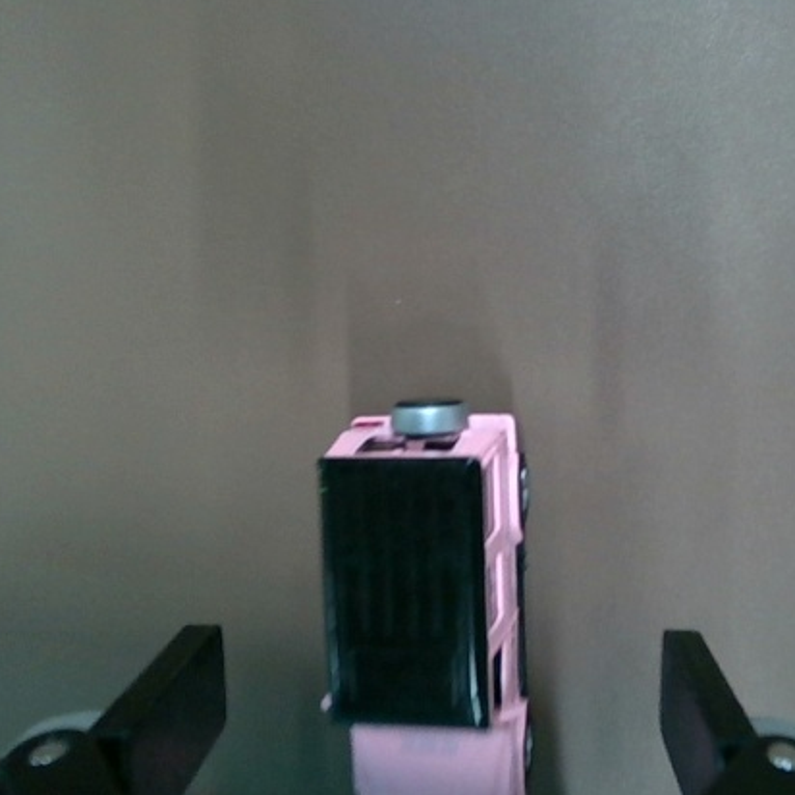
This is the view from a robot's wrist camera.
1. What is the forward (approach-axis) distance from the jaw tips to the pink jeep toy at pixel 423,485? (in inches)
Roughly 0.3 in.
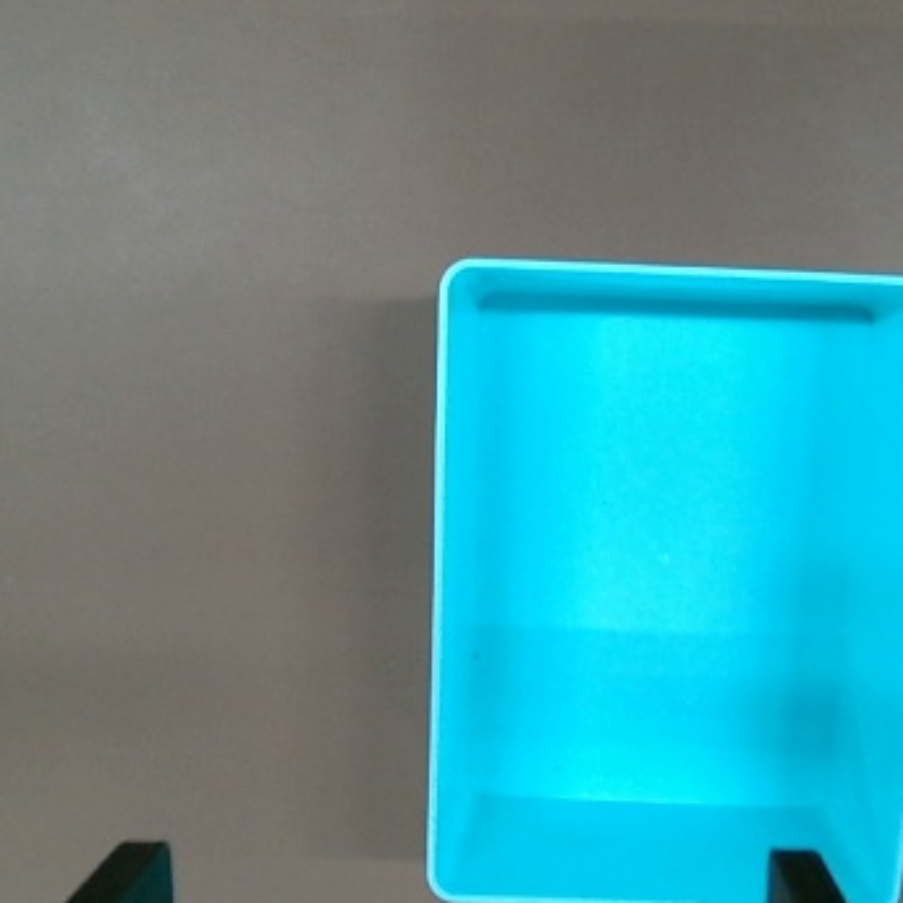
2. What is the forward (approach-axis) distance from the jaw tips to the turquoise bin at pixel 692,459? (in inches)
Roughly 16.1 in.
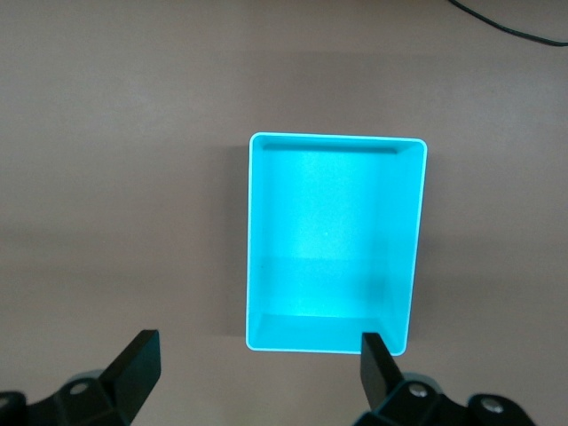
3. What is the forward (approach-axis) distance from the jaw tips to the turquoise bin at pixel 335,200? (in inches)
Roughly 16.1 in.
